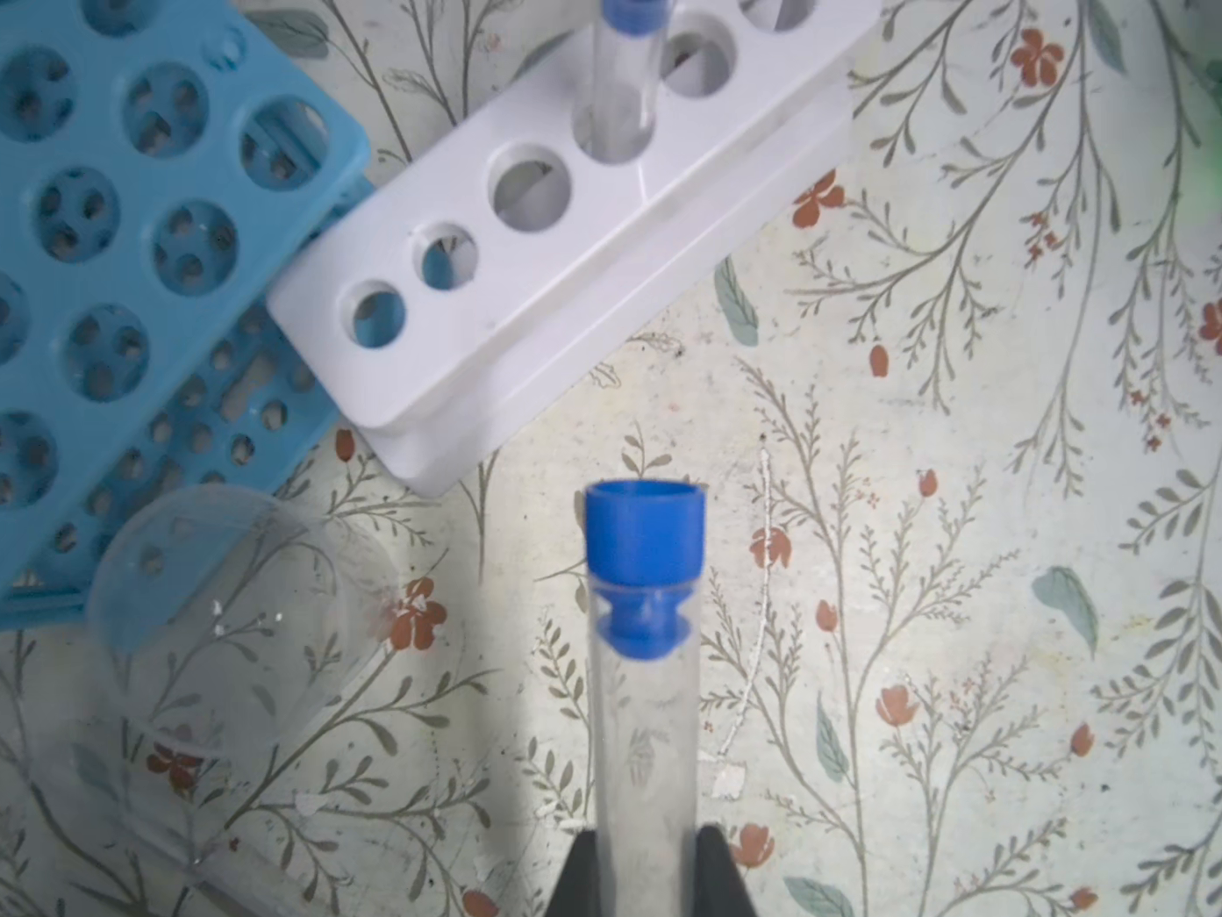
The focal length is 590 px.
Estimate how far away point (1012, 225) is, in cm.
17.6
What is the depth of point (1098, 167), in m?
0.177
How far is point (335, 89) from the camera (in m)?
0.169
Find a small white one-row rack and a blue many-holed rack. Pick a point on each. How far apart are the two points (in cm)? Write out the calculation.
Small white one-row rack: pixel (583, 243), depth ≈ 12.2 cm
Blue many-holed rack: pixel (75, 169), depth ≈ 10.7 cm
Gap in the image plane ≈ 9.1 cm
Depth gap = 12.2 − 10.7 = 1.5 cm
Total distance = √(gap in the image plane² + depth gap²) = √(9.1² + 1.5²) = 9.2 cm
